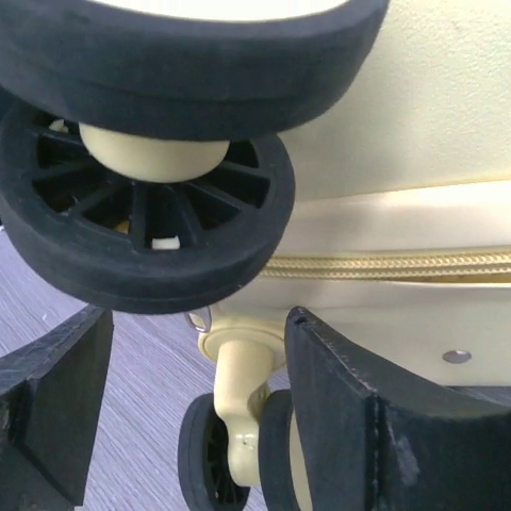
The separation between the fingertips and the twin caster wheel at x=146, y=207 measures 7.8 centimeters.
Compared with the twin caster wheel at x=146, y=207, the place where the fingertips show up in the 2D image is lower.
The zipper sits 7.4 centimeters from the gripper's fingertips.
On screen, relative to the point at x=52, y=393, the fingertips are higher.
